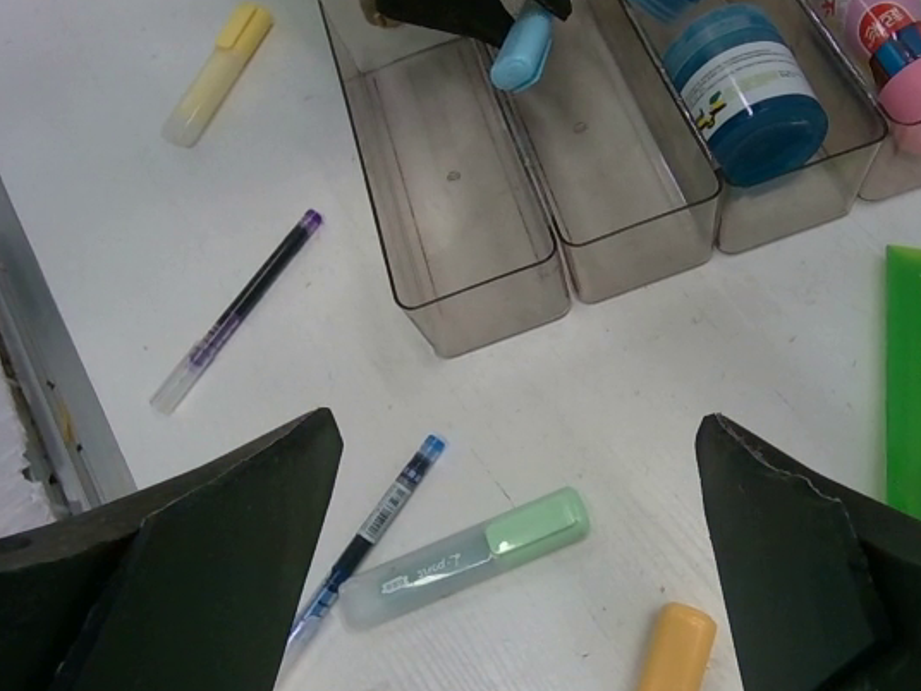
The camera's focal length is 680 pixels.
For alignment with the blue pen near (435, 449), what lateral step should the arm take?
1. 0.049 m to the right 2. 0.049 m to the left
2

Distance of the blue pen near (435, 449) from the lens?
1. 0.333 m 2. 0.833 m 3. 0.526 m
1

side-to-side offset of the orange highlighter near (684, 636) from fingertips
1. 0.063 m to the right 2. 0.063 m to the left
1

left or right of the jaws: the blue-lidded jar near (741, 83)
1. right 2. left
1

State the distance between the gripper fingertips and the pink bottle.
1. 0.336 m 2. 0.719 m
1

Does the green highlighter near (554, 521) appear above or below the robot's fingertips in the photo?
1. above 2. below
2

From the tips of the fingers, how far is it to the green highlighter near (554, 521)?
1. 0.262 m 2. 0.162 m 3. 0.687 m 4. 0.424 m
2

